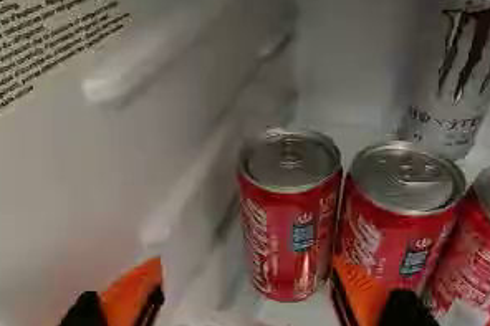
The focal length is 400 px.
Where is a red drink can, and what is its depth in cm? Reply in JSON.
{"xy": [404, 192], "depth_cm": 19.0}
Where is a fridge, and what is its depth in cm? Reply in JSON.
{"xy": [15, 62], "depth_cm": 11.8}
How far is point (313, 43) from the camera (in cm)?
38.2
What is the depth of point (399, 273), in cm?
20.9
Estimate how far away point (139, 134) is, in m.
0.184
